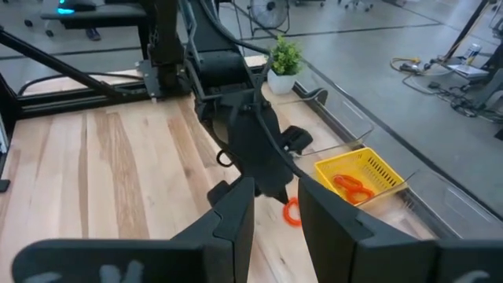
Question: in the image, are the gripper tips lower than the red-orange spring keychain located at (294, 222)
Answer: no

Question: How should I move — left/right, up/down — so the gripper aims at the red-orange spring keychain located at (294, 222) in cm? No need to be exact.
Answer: right 7 / down 25

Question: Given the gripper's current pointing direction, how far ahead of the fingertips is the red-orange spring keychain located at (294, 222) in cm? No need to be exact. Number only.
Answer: 29

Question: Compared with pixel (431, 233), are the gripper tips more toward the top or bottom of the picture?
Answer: top

